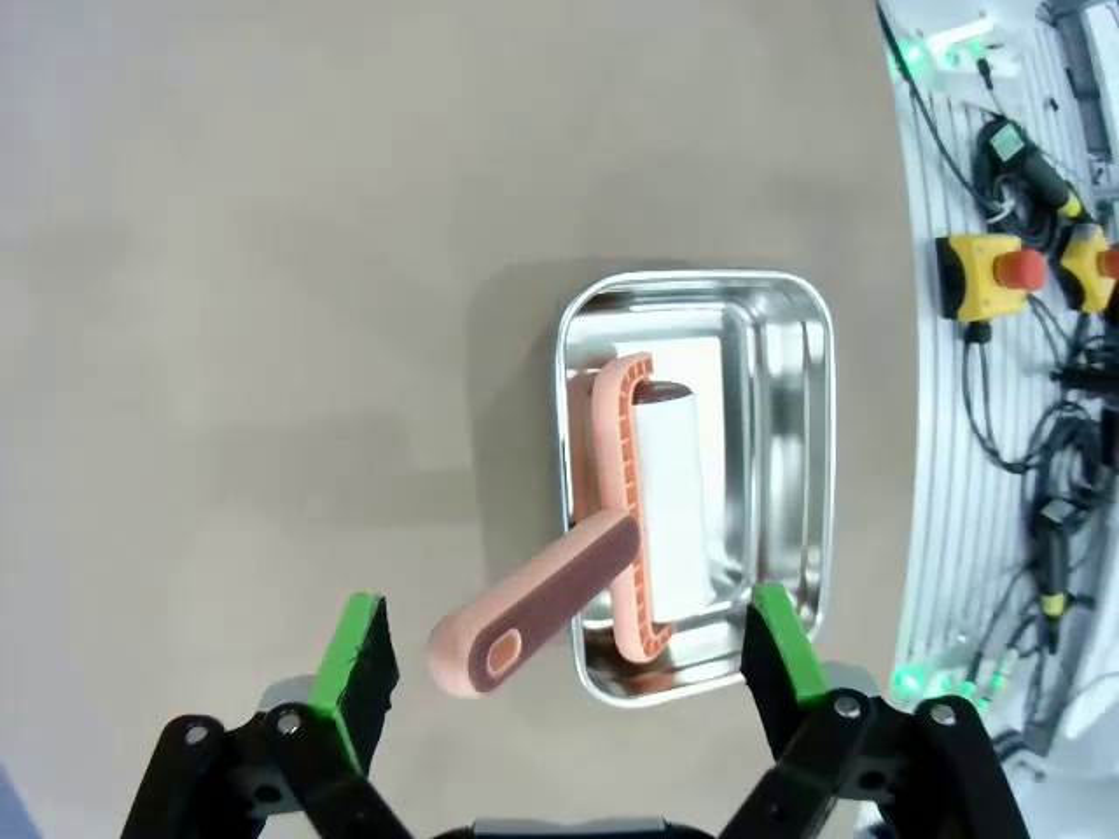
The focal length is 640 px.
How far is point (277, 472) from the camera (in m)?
0.27
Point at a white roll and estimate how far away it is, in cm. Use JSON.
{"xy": [667, 429], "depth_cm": 26.0}
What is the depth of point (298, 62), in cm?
24.0
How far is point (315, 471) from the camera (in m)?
0.27
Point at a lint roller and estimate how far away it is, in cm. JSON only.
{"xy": [604, 546], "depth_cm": 21.7}
